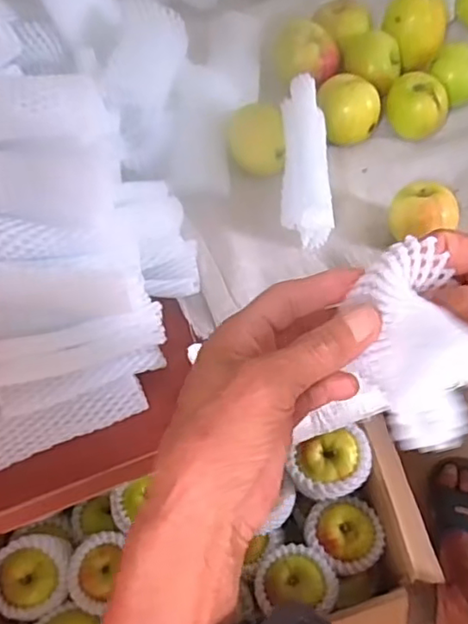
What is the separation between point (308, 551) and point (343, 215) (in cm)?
33.5

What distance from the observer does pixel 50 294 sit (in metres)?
0.45

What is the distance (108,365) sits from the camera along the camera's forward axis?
0.47 m

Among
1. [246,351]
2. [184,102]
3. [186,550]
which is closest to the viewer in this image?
[186,550]

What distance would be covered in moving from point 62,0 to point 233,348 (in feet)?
1.51

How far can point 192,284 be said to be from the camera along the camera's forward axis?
0.52 metres

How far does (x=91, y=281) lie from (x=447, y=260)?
0.839 ft

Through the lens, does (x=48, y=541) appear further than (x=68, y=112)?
Yes

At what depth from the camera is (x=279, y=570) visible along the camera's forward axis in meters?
0.59

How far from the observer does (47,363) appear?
0.45 metres

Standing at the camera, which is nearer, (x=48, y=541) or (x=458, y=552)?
(x=48, y=541)

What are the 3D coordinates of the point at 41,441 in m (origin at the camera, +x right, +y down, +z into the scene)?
(-0.143, 0.098, 0.468)

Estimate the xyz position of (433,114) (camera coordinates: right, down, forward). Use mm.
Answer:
(193, -189, 595)

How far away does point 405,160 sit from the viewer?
62.1 centimetres

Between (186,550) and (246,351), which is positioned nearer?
(186,550)

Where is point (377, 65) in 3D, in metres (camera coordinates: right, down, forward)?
(0.147, -0.247, 0.638)

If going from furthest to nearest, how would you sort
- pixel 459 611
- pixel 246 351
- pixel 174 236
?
1. pixel 459 611
2. pixel 174 236
3. pixel 246 351

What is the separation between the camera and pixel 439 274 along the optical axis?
0.31 m

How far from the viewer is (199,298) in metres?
0.53

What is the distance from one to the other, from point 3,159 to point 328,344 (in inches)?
12.18

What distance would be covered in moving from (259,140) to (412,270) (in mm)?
330

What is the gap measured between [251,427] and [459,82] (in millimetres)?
513

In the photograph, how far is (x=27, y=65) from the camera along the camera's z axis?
60.0cm
